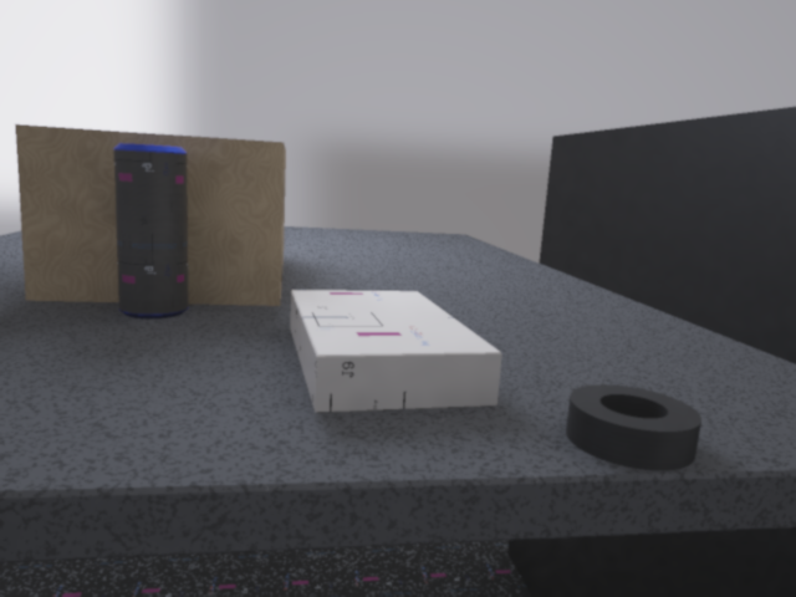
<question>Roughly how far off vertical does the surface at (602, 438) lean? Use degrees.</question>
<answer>0°</answer>
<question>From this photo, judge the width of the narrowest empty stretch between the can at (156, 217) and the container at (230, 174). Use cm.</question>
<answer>0.9 cm</answer>
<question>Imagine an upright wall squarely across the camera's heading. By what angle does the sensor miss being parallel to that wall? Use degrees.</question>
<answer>12°</answer>
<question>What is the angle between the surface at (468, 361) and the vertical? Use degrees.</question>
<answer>1°</answer>
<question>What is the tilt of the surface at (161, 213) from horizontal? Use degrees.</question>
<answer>90°</answer>
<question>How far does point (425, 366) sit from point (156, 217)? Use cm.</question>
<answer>26.1 cm</answer>
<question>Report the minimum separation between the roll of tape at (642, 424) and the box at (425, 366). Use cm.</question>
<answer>4.0 cm</answer>
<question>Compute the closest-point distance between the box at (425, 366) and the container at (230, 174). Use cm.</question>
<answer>8.3 cm</answer>
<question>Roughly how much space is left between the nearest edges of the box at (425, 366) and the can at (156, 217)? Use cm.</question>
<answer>9.4 cm</answer>
